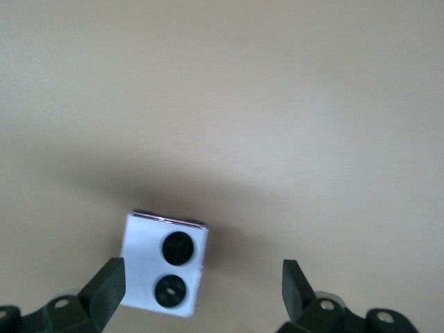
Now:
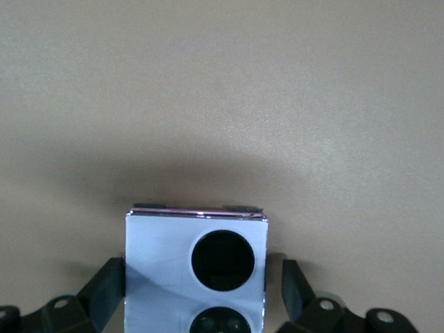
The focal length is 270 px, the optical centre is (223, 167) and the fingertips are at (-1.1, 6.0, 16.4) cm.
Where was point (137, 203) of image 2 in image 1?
[136, 208]
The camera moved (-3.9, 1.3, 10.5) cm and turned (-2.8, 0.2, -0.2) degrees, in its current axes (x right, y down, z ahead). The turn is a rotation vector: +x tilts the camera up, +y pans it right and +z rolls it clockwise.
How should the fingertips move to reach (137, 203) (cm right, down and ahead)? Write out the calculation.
Match in image 1: (136, 208)
Lens distortion: small
Corrected for the turn = (136, 208) rotated by (2.8, -0.2, 0.2) degrees = (135, 194)
Disparity in y = 194 - 203 = -9 px, too small to triangulate
Depth by eye ~ 15.6 cm
Right of the camera = (x - centre x) * depth / focal length = (137 - 223) * 15.6 / 270 = -5.0 cm
Down from the camera = (y - centre y) * depth / focal length = (203 - 167) * 15.6 / 270 = 2.1 cm
From the fingertips = (right, down, depth) - fingertips = (-5.0, 2.1, 15.6) - (-1.1, 6.0, 16.4) = (-3.9, -3.9, -0.8) cm
Between the fingers? no
